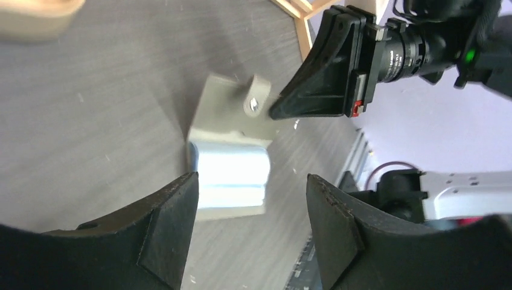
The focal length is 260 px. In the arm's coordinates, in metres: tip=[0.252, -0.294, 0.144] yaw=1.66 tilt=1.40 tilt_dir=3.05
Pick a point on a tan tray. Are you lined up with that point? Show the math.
Tan tray: at (34, 19)
Spot straight below the gripper: (145, 209)
Error right in the image ≈ -0.116 m
Error up in the image ≈ 0.103 m
Image right, in the arm's axes = (cos(yaw), sin(yaw)) = (cos(1.66), sin(1.66)) = (-0.089, 0.996)
Image up, in the arm's axes = (-sin(yaw), cos(yaw)) = (-0.996, -0.089)
Move = error right · image right + error up · image up = -0.116 · (-0.089, 0.996) + 0.103 · (-0.996, -0.089) = (-0.092, -0.125) m
New position = tip + move = (0.252, -0.294) + (-0.092, -0.125) = (0.160, -0.419) m
Length of the move = √((-0.092)² + (-0.125)²) = 0.155 m
Lined up (within 0.02 m)? 0.155 ≥ 0.02, so no
